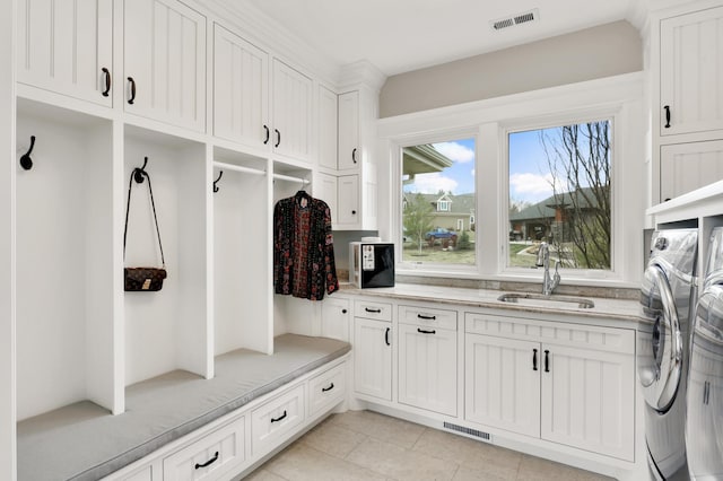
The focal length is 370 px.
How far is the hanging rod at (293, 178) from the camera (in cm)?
279.0
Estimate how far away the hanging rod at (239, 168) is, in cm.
238.1
